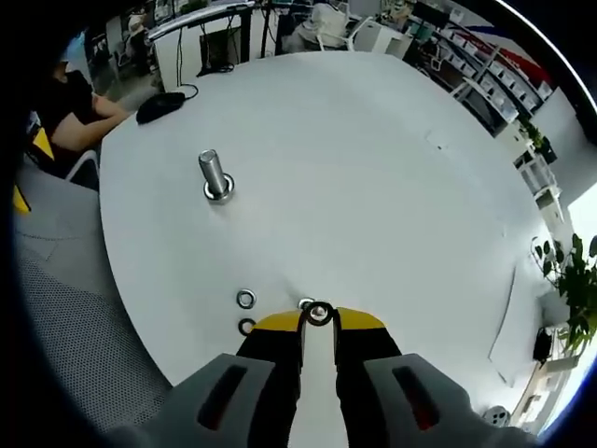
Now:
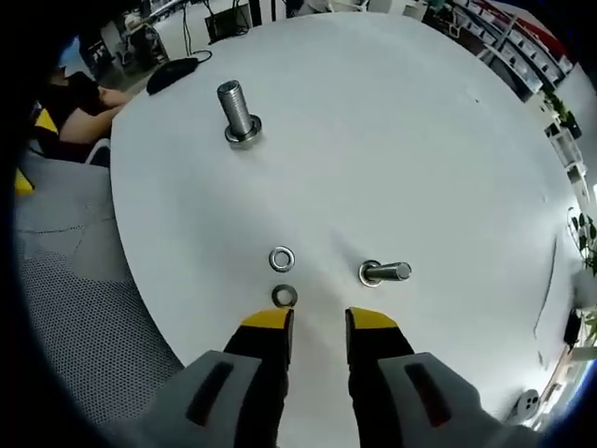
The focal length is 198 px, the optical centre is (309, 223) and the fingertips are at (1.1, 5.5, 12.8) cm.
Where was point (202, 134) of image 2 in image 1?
[182, 184]
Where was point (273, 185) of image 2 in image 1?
[242, 238]
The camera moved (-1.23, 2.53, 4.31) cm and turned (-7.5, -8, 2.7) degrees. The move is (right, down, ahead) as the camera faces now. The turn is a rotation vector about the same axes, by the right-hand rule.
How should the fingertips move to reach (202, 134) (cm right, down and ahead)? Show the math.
In image 1: (182, 184)
Lens distortion: too large to triangulate
Depth ≈ 18.5 cm
Right of the camera ≈ -12.1 cm
Down from the camera ≈ -10.1 cm
Offset = (right, down, depth) − fingertips = (-12.1, -10.1, 18.5) − (1.1, 5.5, 12.8) = (-13.2, -15.6, 5.7) cm
Between the fingers? no
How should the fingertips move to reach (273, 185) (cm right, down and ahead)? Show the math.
In image 1: (242, 238)
Lens distortion: too large to triangulate
Depth ≈ 16.9 cm
Right of the camera = (x − centre x) × depth ÷ focal length = (273 − 309) × 16.9 ÷ 198 = -3.1 cm
Down from the camera = (y − centre y) × depth ÷ focal length = (185 − 223) × 16.9 ÷ 198 = -3.2 cm
Offset = (right, down, depth) − fingertips = (-3.1, -3.2, 16.9) − (1.1, 5.5, 12.8) = (-4.2, -8.7, 4.1) cm
Between the fingers? no
